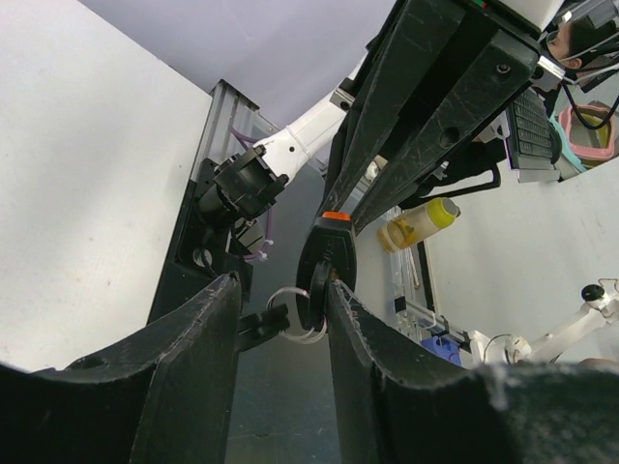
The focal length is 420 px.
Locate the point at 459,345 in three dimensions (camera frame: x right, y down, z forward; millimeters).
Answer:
(360, 273, 1010)

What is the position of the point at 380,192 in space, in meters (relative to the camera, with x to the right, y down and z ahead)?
(0.034, -0.019, 0.203)

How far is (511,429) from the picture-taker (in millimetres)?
31

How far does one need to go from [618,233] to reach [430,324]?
1693 millimetres

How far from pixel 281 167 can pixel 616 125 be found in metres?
2.559

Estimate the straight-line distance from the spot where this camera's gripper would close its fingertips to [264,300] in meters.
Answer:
0.505

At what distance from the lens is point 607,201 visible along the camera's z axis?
216.4 cm

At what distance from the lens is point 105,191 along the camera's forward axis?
525mm

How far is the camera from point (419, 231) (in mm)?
931

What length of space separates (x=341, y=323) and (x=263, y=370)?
1.684ft

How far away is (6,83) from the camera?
48.9cm

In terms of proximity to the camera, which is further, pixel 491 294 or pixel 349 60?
pixel 491 294

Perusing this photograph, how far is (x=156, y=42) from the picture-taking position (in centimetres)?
72.9

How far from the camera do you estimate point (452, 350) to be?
98.1cm

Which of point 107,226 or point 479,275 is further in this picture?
point 479,275

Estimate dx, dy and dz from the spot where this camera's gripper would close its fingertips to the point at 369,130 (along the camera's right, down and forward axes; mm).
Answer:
(38, -66, 48)

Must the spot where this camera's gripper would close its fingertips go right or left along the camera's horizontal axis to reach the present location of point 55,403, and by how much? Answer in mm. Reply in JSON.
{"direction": "left", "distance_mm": 17}

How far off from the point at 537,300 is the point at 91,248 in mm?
2262

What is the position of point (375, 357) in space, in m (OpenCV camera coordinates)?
(0.012, 0.023, 0.078)

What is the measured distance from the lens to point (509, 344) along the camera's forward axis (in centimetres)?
96.6

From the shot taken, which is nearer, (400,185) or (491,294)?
(400,185)

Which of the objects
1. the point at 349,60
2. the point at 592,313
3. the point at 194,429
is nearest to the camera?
the point at 194,429

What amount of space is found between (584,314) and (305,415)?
2.332 feet

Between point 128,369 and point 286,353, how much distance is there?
585 mm

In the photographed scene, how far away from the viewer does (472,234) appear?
2642mm

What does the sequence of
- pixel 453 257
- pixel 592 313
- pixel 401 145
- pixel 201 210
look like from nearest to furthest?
pixel 401 145
pixel 201 210
pixel 592 313
pixel 453 257

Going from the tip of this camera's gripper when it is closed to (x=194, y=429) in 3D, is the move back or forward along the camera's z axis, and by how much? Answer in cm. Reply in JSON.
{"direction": "back", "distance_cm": 6.1}
